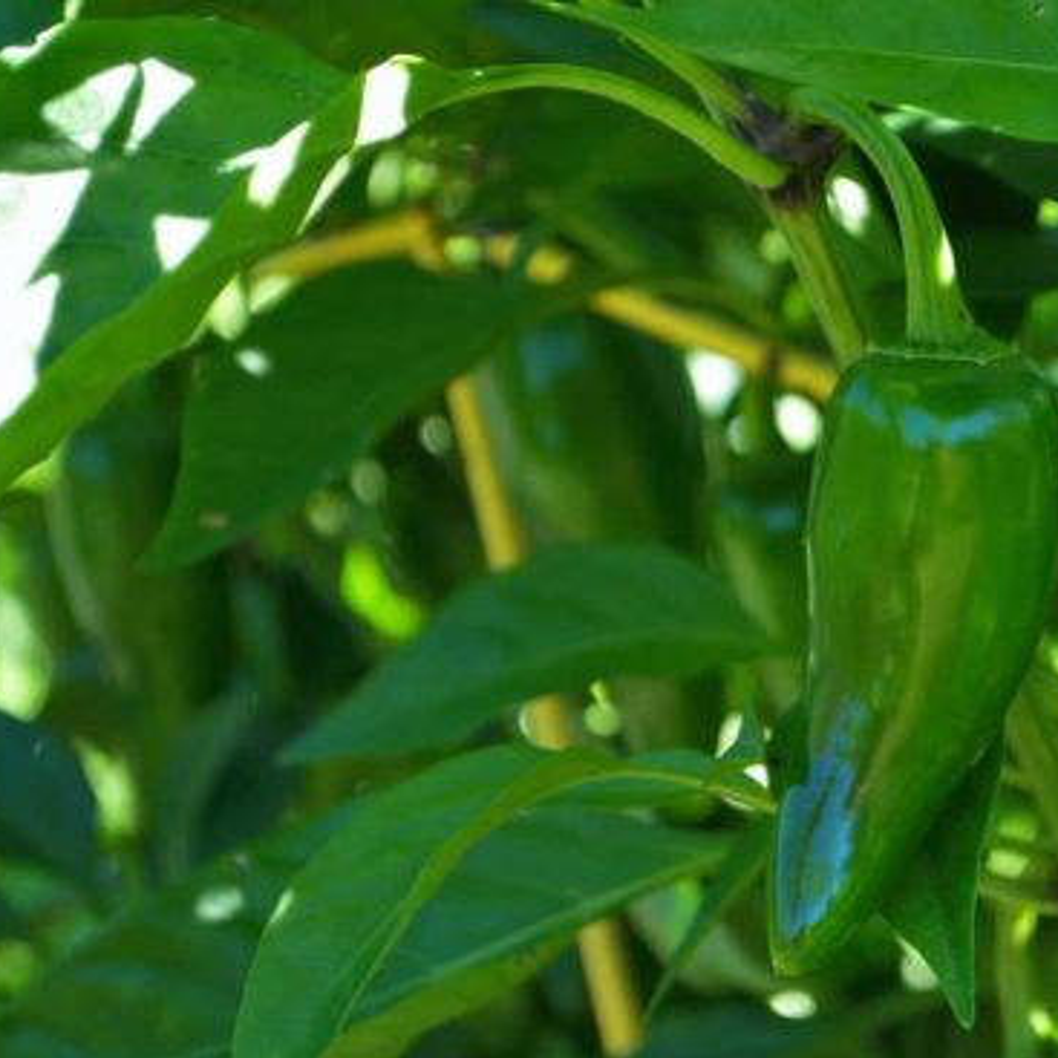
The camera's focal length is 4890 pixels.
A gripper closing on the jalapeño pepper near (915, 578) needs an opening of about 0.025 meters.
The longest measurement of the jalapeño pepper near (915, 578) is around 0.086 meters.
Comparing the plant stem near (641, 105) with the green leaf near (540, 644), the object at greater depth is the green leaf.
The plant stem near (641, 105) measures 0.003 meters across.
The distance between the lens and the pepper stem near (912, 217) is 0.513 meters.
